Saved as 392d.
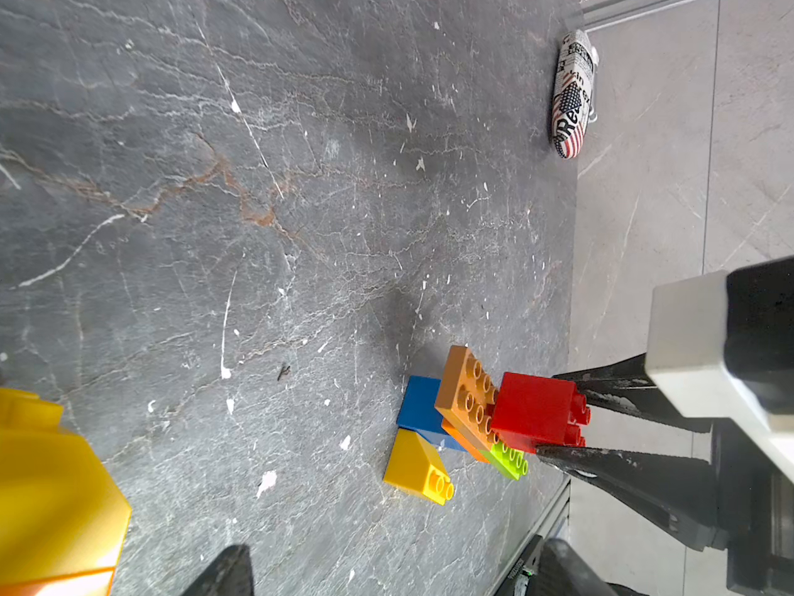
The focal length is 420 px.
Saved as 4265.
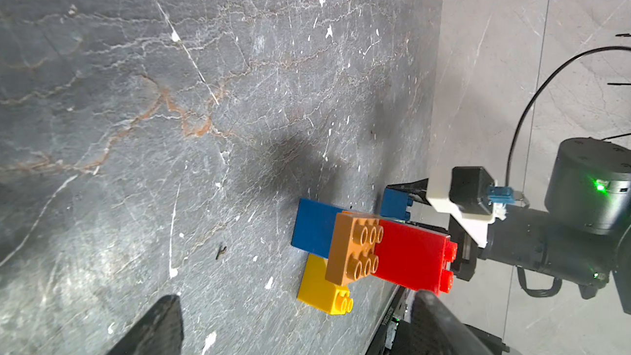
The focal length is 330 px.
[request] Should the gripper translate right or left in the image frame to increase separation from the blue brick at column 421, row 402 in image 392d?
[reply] left
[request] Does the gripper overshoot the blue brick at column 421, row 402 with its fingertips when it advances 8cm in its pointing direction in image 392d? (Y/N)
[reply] N
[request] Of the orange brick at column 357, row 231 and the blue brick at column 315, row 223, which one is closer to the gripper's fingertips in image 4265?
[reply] the orange brick
